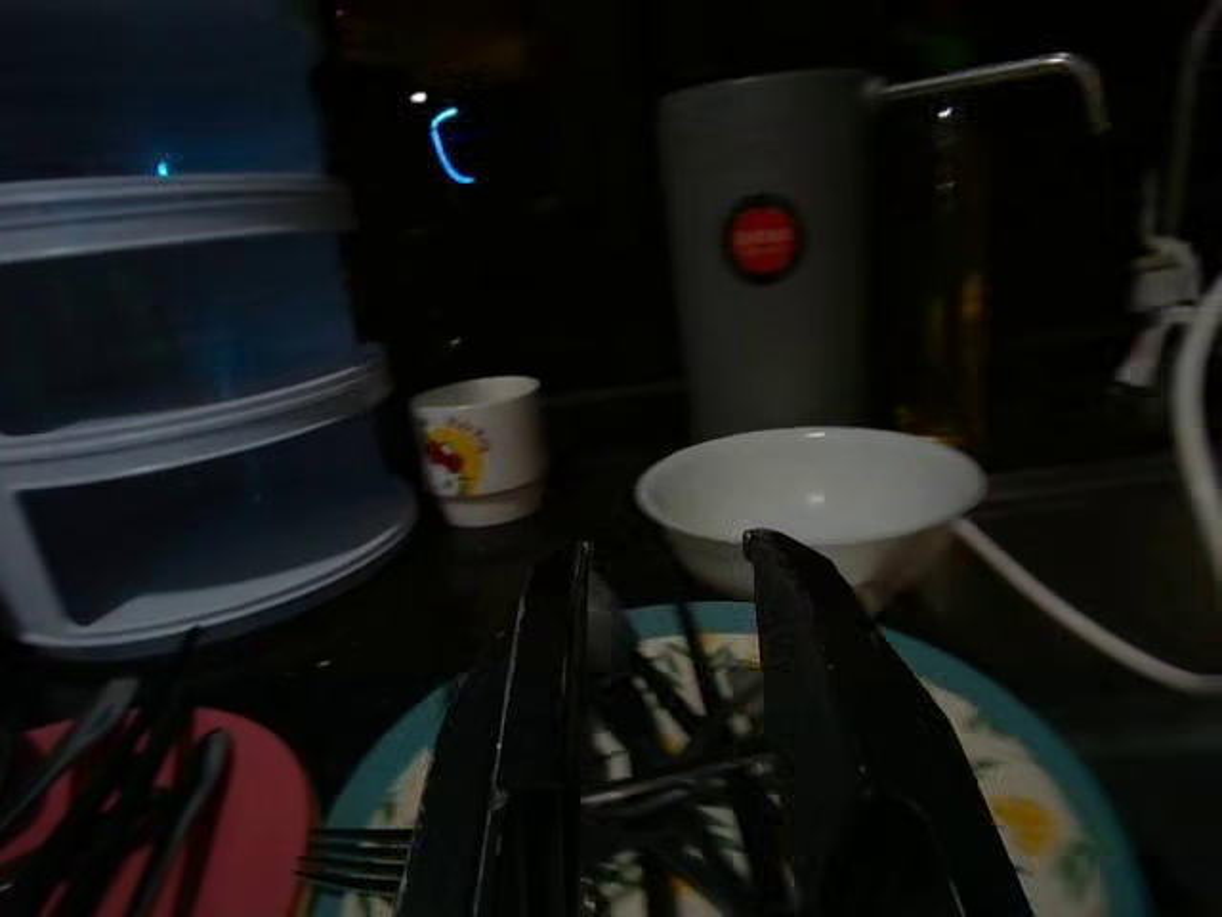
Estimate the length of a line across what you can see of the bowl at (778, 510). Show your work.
True size ≈ 13.6 cm
Opposite edges: (639, 501), (948, 523)
Size in pixels = √((948 - 639)² + (523 - 501)²) = 310 px
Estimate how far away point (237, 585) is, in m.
0.412
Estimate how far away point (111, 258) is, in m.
0.342
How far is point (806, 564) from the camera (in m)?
0.096
